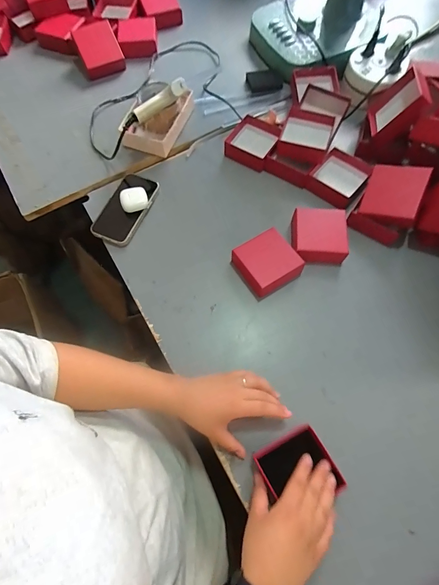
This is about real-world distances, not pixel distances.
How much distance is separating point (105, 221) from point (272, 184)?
1.094 ft

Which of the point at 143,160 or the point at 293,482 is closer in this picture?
the point at 293,482

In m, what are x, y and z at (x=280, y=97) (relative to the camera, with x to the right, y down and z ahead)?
(0.136, -0.432, 0.740)

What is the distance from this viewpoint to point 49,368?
38.6cm

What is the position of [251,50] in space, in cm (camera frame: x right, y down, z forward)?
(7.6, -59.2, 82.0)

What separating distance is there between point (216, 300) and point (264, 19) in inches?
28.74

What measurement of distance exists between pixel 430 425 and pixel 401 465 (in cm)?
7.3

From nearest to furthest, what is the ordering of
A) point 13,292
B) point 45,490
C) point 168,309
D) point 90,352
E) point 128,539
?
point 45,490
point 128,539
point 90,352
point 168,309
point 13,292

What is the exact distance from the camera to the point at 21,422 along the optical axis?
26.2 centimetres

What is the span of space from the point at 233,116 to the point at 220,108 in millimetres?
45

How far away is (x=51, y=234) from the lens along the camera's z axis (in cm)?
109.0

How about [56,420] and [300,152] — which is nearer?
[56,420]

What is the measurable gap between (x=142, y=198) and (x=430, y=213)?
48.7 centimetres

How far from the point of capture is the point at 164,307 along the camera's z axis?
20.56 inches

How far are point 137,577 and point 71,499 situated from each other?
0.095 m

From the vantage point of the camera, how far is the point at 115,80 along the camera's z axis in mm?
769

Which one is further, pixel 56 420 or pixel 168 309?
pixel 168 309

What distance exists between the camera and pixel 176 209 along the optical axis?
660mm

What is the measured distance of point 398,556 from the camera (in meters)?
0.384

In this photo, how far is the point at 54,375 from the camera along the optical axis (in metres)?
0.386

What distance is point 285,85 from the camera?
0.740m

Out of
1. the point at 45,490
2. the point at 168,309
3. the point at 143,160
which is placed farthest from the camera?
the point at 143,160

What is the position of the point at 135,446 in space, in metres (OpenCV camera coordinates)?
(-0.112, 0.204, 0.398)
